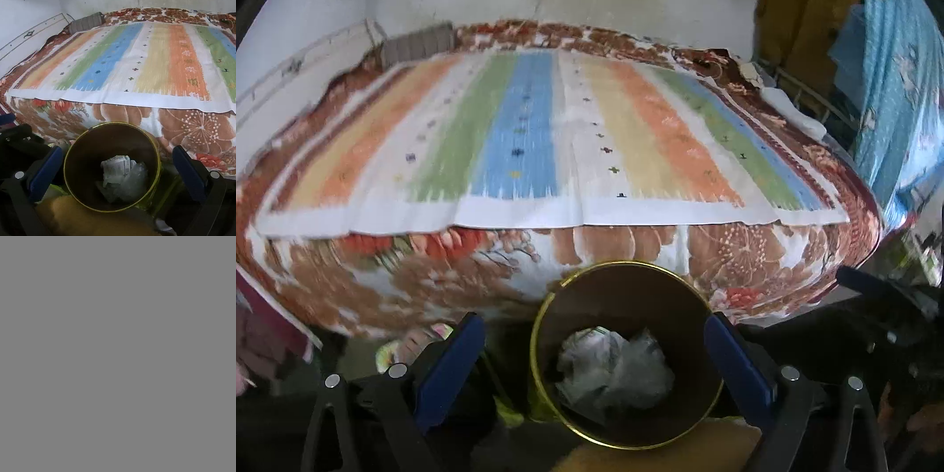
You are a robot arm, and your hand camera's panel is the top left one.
Measured from the camera, is the striped cover at (152, 62) farther than the yellow-brown fabric at (96, 224)? Answer yes or no.
Answer: Yes
what depth is the spot at (73, 166) at
[meters]
Answer: Roughly 0.37 meters
Which is farther out, the spot at (101, 14) or the spot at (199, 137)?
Answer: The spot at (101, 14)
Compute the norm of the vector from the yellow-brown fabric at (96, 224) to the spot at (69, 123). [meters]
Answer: Roughly 0.38 meters
Please tell me the depth of the spot at (51, 39) as seen from the camera. [meters]
Answer: Roughly 1.07 meters
Can you estimate how far the spot at (125, 178) is from the striped cover at (152, 62)? [meters]
Answer: Roughly 0.43 meters
For this image, determine the depth of the spot at (125, 178). [meters]
Answer: Roughly 0.45 meters
Please report the distance between the lens and the spot at (93, 9). [meters]
Answer: Roughly 1.17 meters
